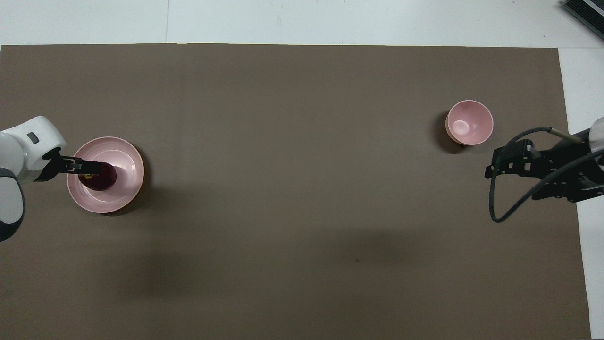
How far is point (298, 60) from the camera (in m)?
0.927
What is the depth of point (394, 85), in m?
0.922
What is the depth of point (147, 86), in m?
0.905
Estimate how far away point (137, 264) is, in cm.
82.9
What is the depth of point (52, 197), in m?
0.860
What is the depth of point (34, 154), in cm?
56.1
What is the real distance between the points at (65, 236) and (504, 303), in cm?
115.9
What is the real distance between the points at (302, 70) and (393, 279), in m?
0.625
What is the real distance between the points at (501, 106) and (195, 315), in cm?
100.2
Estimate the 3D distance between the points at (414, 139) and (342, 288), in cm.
44.7
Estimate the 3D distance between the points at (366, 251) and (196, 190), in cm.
48.4
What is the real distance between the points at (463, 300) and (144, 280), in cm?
82.7
